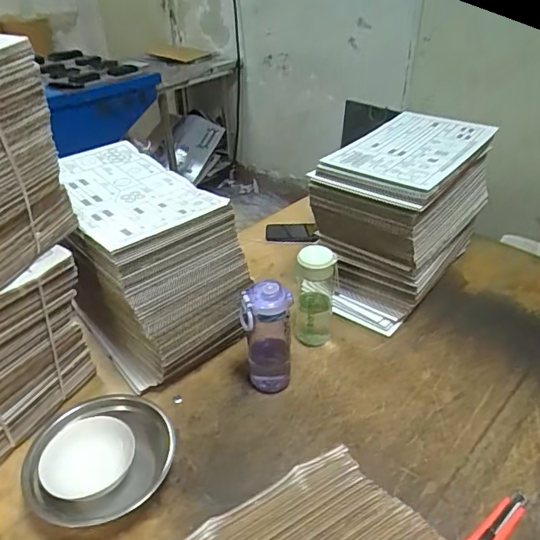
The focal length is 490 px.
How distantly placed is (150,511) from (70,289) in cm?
35.5

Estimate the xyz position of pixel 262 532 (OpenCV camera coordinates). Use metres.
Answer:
(-0.007, 0.245, 0.454)

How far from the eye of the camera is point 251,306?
0.778 meters

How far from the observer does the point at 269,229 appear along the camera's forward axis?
138.1 cm

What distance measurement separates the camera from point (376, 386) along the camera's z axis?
88.6 cm

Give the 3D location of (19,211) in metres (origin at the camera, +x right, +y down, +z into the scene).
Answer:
(-0.340, -0.080, 0.662)

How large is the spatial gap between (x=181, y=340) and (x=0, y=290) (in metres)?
0.293

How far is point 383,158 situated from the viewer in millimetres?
994

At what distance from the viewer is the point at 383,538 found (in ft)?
1.478

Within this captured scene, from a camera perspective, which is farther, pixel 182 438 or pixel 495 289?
pixel 495 289

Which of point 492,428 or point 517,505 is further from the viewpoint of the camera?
point 492,428

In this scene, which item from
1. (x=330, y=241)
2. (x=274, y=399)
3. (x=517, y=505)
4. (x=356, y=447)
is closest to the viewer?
(x=517, y=505)

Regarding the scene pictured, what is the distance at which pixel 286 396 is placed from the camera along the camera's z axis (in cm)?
87.3

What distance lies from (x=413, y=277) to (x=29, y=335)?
2.252 feet

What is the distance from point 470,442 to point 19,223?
76.2 centimetres

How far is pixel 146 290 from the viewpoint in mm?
760

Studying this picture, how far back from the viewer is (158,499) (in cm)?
71.9

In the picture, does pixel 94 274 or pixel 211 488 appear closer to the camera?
pixel 211 488

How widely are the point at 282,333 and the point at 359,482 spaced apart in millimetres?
412

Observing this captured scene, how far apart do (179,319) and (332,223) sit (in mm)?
393

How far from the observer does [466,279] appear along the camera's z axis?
3.717ft

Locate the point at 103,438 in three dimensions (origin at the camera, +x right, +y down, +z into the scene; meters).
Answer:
(-0.261, 0.264, 0.760)

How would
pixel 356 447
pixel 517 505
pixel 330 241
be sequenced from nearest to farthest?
pixel 517 505 < pixel 356 447 < pixel 330 241
